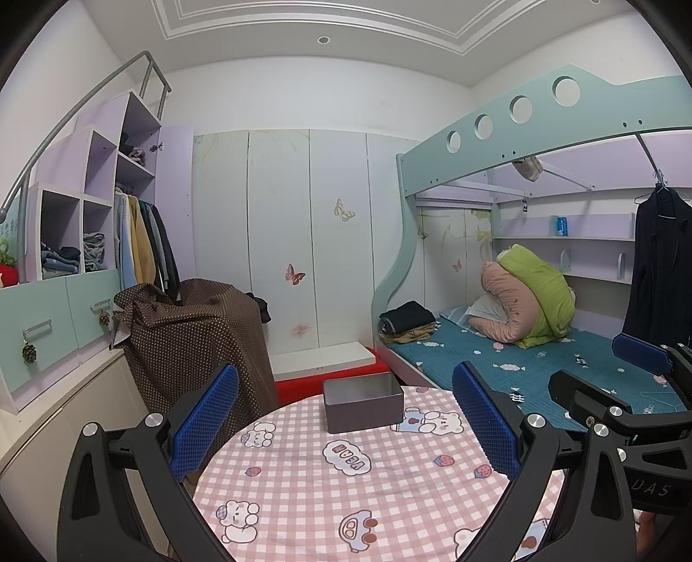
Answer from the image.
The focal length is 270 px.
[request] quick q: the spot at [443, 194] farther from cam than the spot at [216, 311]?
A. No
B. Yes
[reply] B
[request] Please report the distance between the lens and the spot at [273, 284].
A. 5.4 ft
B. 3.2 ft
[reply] A
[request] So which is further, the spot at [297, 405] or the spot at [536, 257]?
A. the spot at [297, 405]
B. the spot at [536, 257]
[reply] B
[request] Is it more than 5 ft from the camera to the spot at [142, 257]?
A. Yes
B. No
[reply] B
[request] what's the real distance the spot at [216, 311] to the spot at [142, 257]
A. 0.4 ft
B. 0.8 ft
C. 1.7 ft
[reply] C
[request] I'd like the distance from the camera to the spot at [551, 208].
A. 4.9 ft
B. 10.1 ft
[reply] A
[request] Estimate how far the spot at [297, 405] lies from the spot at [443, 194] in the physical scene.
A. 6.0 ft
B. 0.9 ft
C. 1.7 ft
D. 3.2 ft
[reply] A
